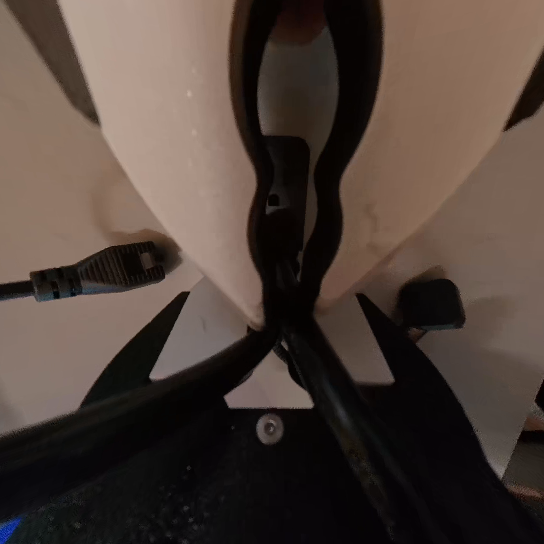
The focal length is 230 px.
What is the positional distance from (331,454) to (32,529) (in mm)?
55

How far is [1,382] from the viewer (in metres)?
0.21

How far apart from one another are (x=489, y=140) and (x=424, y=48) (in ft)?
0.06

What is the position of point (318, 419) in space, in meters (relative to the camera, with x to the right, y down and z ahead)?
(0.010, 0.033, 0.051)

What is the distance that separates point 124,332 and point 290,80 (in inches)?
8.75

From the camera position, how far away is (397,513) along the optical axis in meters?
0.04

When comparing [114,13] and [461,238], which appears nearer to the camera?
[114,13]

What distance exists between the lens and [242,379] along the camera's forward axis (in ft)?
0.24

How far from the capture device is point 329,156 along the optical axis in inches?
1.79

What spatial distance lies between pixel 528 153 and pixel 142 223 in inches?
10.30

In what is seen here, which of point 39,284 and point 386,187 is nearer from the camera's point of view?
point 386,187

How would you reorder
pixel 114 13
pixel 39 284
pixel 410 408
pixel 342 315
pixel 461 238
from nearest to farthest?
pixel 114 13 < pixel 410 408 < pixel 342 315 < pixel 39 284 < pixel 461 238

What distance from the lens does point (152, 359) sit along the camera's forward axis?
68 mm

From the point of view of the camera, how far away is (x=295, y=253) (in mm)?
136

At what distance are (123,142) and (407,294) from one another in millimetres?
176

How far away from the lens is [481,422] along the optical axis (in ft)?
0.76

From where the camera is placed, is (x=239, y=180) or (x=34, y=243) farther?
(x=34, y=243)

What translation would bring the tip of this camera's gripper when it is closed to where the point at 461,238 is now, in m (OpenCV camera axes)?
(0.139, -0.014, 0.024)

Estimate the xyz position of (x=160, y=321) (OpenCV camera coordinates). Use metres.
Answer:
(-0.039, 0.017, 0.080)

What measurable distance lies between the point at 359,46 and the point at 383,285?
16.9 centimetres

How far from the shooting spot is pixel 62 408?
0.22 metres

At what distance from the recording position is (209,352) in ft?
0.23

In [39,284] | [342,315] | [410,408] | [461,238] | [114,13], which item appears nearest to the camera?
[114,13]

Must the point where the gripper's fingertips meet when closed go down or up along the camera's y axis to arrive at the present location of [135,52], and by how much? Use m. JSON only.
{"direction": "up", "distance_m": 0.019}

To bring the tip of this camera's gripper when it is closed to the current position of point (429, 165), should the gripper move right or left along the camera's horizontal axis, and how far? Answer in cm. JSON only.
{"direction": "right", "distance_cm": 2.7}

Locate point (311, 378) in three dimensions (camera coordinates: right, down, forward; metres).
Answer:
(0.012, 0.032, 0.068)

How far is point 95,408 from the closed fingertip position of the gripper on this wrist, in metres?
0.11
